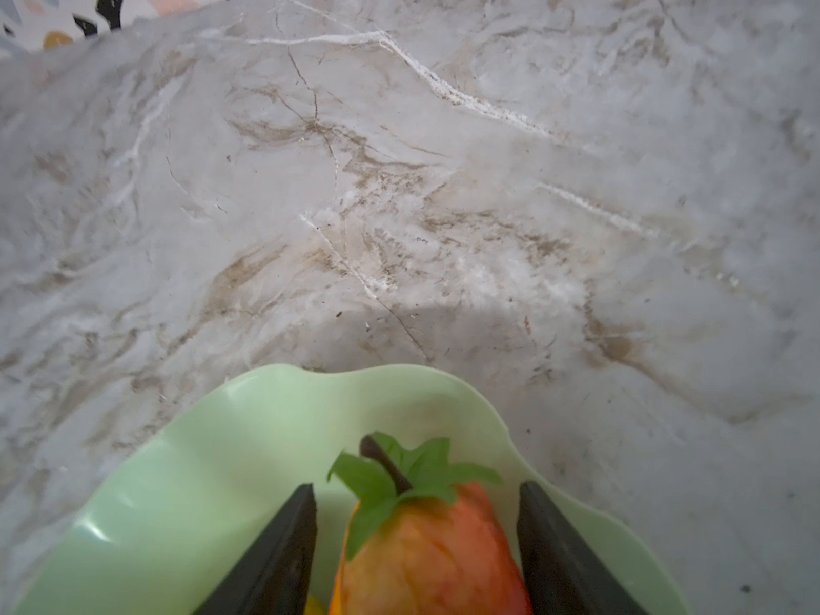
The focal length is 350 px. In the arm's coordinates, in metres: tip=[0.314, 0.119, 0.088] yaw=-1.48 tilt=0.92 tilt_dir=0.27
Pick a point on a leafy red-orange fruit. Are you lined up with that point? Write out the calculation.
Leafy red-orange fruit: pixel (428, 559)
Where the gripper would land if it went straight down: (452, 489)
Offset right in the image: about 0.007 m (measured in the arm's xy plane; from this camera angle, the point appears left of the landing spot)
Offset up in the image: about -0.010 m
Image right, in the arm's axes = (cos(yaw), sin(yaw)) = (cos(-1.48), sin(-1.48)) = (0.091, -0.996)
Image up, in the arm's axes = (-sin(yaw), cos(yaw)) = (0.996, 0.091)
Move = offset right * image right + offset up * image up = 0.007 * (0.091, -0.996) + (-0.010) * (0.996, 0.091) = (-0.009, -0.008) m
Target = tip + move = (0.314, 0.119) + (-0.009, -0.008) = (0.305, 0.111) m
Distance to move = sqrt((-0.009)^2 + (-0.008)^2) = 0.012 m
Lined up (within 0.02 m)? 0.012 < 0.02, so yes
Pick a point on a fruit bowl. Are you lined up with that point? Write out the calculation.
Fruit bowl: pixel (200, 426)
Where the gripper would land if it went straight down: (452, 489)
Offset right in the image: about -0.086 m
Offset up in the image: about 0.022 m
Image right, in the arm's axes = (cos(yaw), sin(yaw)) = (cos(-1.48), sin(-1.48)) = (0.091, -0.996)
Image up, in the arm's axes = (-sin(yaw), cos(yaw)) = (0.996, 0.091)
Move = offset right * image right + offset up * image up = -0.086 * (0.091, -0.996) + 0.022 * (0.996, 0.091) = (0.014, 0.088) m
Target = tip + move = (0.314, 0.119) + (0.014, 0.088) = (0.328, 0.207) m
Distance to move = sqrt(0.014^2 + 0.088^2) = 0.089 m
Lined up (within 0.02 m)? 0.089 >= 0.02, so no
